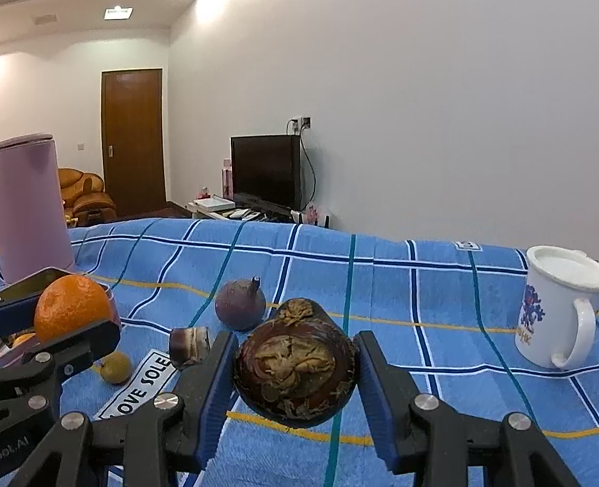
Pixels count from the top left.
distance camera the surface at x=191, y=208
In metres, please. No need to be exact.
2.50 metres

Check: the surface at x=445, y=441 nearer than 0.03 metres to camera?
no

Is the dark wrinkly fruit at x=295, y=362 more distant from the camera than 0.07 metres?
yes

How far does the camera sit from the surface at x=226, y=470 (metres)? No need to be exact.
0.15 metres

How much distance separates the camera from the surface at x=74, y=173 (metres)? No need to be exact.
3.14 metres

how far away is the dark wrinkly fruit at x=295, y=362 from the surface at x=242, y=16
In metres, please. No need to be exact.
2.88 metres

